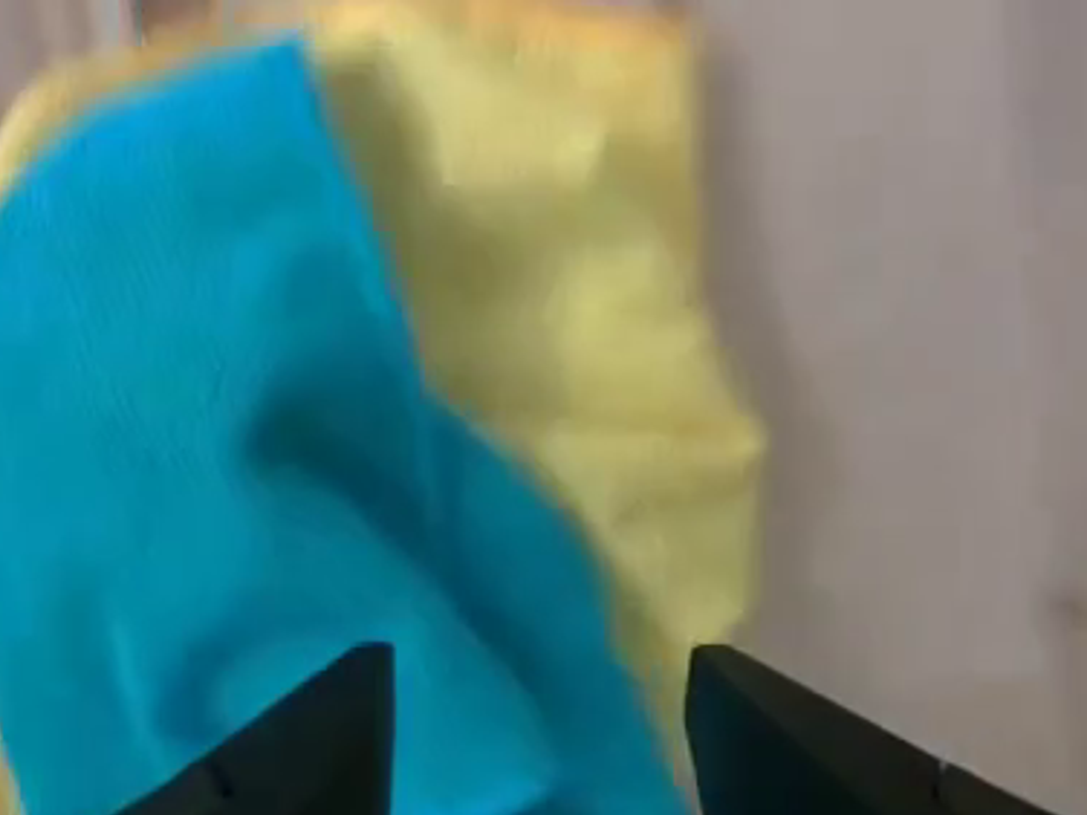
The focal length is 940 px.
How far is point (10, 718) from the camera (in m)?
0.17
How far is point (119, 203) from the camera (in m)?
0.15
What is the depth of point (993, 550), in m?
0.21
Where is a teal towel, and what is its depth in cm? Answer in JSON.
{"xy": [206, 434], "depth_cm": 15.2}
